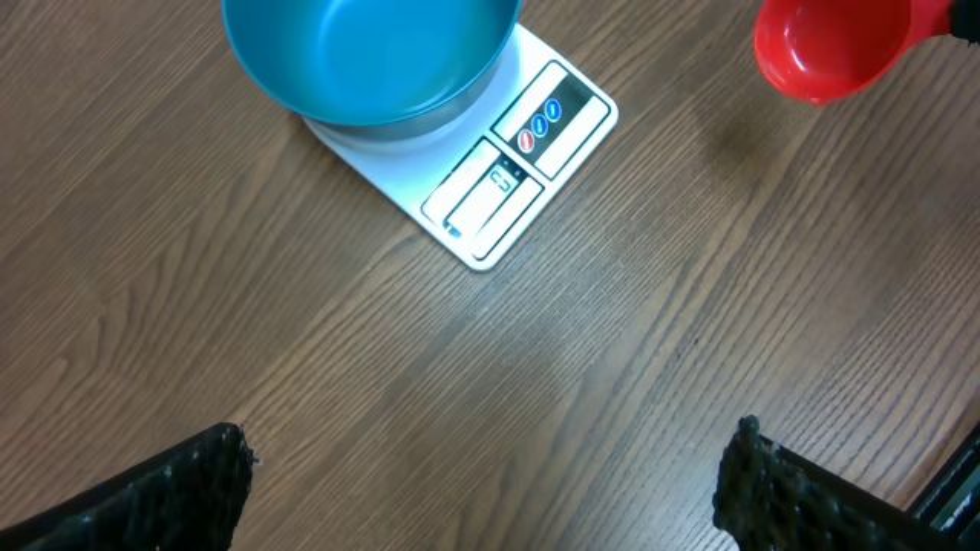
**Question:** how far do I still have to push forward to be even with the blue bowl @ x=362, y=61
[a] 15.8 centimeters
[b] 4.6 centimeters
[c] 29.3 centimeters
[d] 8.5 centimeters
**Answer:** c

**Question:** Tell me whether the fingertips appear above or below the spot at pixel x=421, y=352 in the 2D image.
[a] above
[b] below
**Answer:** b

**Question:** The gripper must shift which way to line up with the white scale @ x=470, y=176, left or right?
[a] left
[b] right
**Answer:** a

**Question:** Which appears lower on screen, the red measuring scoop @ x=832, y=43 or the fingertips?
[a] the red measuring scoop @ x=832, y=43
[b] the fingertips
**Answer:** b

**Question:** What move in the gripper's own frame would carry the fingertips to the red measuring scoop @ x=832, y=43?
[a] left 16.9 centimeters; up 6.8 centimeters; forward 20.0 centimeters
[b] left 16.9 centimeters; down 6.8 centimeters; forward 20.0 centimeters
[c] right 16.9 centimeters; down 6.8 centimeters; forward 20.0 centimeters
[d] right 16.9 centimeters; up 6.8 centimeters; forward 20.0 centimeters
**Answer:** d

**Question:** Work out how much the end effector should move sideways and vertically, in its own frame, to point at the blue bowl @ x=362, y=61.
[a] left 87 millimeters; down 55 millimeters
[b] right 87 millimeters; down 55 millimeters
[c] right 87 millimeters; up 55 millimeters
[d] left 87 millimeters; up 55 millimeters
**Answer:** d

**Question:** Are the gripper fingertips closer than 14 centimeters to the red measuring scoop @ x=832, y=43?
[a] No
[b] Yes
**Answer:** a

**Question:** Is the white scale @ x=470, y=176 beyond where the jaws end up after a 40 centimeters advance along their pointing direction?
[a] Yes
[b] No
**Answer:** b

